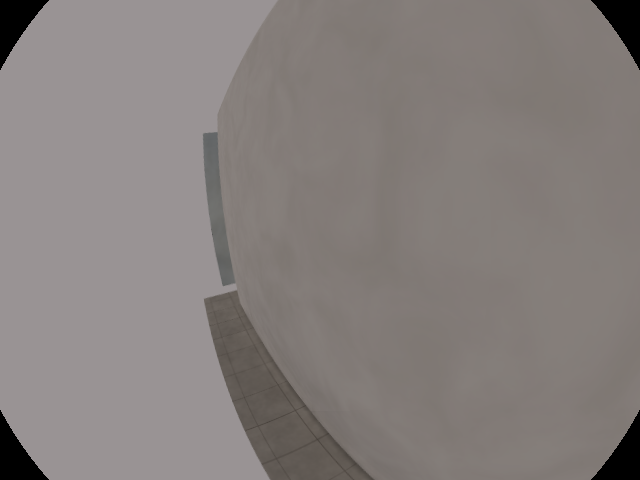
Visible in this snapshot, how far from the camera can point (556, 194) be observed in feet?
0.562

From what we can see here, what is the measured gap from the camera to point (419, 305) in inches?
17.06

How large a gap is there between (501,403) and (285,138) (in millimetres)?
1077

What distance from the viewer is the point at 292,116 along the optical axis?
73.6cm

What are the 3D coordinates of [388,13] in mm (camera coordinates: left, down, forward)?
(-158, -522, 288)

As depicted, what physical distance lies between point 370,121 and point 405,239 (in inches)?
11.08

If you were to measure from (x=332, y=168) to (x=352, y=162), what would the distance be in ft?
0.289

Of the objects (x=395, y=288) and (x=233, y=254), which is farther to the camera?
(x=233, y=254)

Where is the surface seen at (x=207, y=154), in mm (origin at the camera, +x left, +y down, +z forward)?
(1847, -1404, 3069)

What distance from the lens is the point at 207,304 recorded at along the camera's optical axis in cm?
302.1

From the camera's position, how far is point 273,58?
78.2cm

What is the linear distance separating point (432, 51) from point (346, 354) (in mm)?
922

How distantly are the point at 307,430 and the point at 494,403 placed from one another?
1.485 meters

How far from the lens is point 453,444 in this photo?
33.6cm

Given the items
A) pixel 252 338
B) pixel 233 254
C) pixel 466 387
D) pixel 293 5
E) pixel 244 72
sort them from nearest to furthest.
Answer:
pixel 466 387 < pixel 293 5 < pixel 244 72 < pixel 252 338 < pixel 233 254

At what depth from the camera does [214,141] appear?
10.104ft

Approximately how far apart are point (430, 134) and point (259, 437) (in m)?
1.934

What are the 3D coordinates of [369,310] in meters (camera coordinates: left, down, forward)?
(-0.140, 0.199, 0.584)

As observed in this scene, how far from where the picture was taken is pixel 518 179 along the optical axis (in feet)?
0.726

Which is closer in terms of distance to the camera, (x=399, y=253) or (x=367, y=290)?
(x=399, y=253)

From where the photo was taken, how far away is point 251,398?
147.2 cm

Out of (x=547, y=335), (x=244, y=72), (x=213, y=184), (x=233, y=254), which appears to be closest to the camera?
(x=547, y=335)

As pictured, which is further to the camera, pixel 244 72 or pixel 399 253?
pixel 244 72
